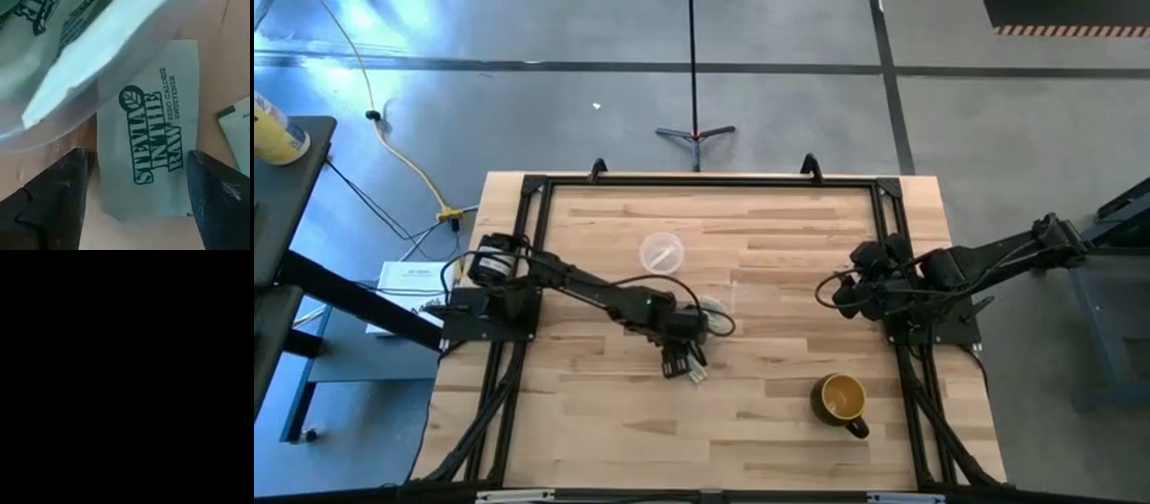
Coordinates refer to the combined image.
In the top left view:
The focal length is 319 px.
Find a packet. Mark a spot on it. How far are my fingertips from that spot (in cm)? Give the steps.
Where the fingertips would meet: at (142, 167), depth ≈ 11.0 cm
Packet: at (152, 132), depth ≈ 10.6 cm
Forward = object depth - fingertip depth = 10.6 - 11.0 = -0.4 cm
Right of the fingertips ≈ 0.3 cm
Down from the fingertips ≈ -1.2 cm
Distance = √(forward² + right² + down²) = √((-0.4)² + 0.3² + (-1.2)²) = 1.3 cm
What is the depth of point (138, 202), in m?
0.11
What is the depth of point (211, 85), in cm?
10.8
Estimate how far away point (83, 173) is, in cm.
9.6
